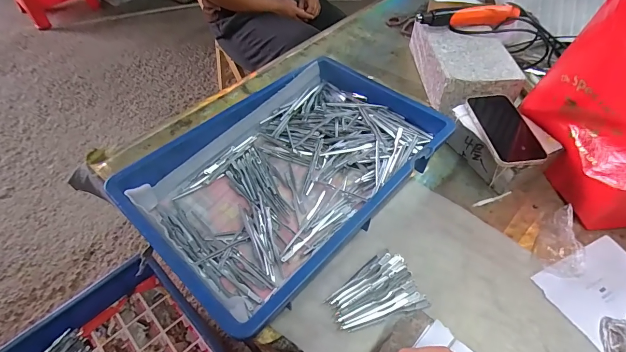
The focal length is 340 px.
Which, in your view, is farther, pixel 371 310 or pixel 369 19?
pixel 369 19

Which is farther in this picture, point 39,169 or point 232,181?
point 39,169

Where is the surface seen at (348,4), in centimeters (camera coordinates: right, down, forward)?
(19.8, -94.7, 188.2)

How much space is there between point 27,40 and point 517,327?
1768mm

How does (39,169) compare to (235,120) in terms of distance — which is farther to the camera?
(39,169)

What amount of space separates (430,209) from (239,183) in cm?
28.7

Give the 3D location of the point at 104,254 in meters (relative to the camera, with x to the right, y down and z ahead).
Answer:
(-0.616, 0.233, 1.014)

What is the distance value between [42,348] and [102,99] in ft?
3.482

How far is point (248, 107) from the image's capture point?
0.545 meters

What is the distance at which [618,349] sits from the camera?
0.374 meters

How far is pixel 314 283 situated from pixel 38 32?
1.634 meters

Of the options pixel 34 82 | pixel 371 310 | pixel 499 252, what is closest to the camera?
pixel 371 310

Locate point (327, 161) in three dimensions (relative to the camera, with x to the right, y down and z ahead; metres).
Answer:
(0.024, -0.023, 0.547)

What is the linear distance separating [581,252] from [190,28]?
1754 millimetres

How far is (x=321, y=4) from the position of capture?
1.060 meters

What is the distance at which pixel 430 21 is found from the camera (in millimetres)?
640

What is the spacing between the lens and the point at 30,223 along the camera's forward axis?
102.7 centimetres

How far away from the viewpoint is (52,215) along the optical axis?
1063mm

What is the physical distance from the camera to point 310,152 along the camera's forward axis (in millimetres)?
555

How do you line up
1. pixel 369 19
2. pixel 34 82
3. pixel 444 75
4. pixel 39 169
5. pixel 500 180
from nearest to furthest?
pixel 500 180
pixel 444 75
pixel 369 19
pixel 39 169
pixel 34 82

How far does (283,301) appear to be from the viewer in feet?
1.141

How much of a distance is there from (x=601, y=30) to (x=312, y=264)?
1.414 feet

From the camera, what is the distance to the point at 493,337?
15.22 inches
